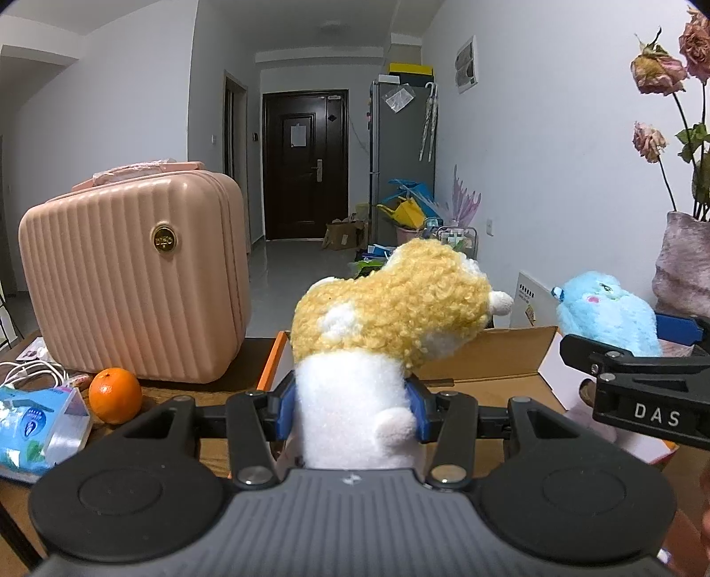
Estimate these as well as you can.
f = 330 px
the pink case at pixel [132, 284] camera distance (cm) = 28.8
the open box at pixel [488, 355]-the yellow plush at pixel [391, 320] closer to camera = yellow plush
distance camera to point [635, 278] (cm) = 66.0
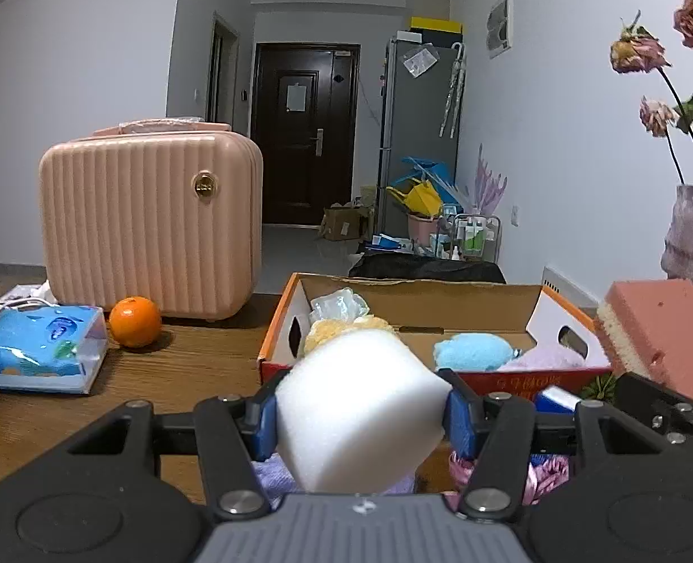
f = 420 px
the white foam block at pixel [359, 406] camera distance (cm) = 10.8
the cardboard box at pixel [414, 293]-the tissue pack at pixel [37, 349] closer to camera = tissue pack
distance camera to the pink case at pixel [150, 225] (cm) = 47.0
